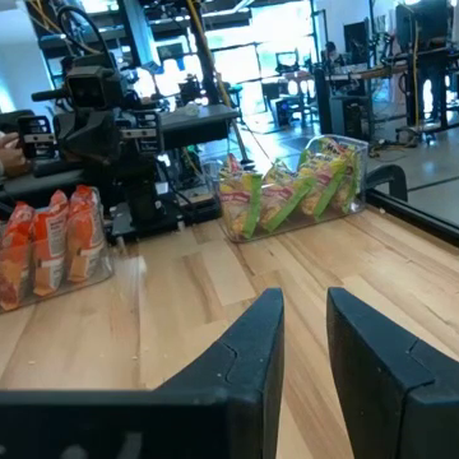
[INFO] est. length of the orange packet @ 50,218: 14 cm
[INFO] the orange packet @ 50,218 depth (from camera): 55 cm
